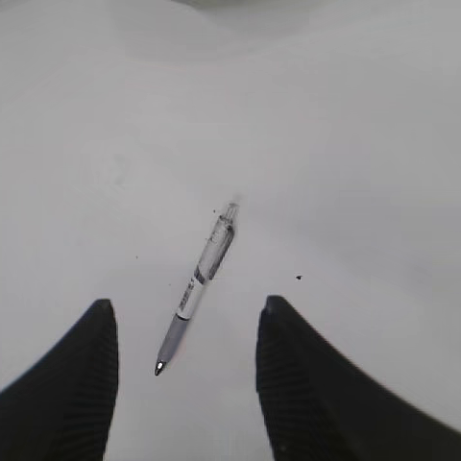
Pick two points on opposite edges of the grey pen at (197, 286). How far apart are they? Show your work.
Physical span ≈ 15.2 cm
Edge pixels: (156, 375), (236, 205)
Span in the image = √((236 − 156)² + (375 − 205)²) = 188 px
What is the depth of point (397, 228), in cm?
31.3
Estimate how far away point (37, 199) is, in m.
0.394
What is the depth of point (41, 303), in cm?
40.7
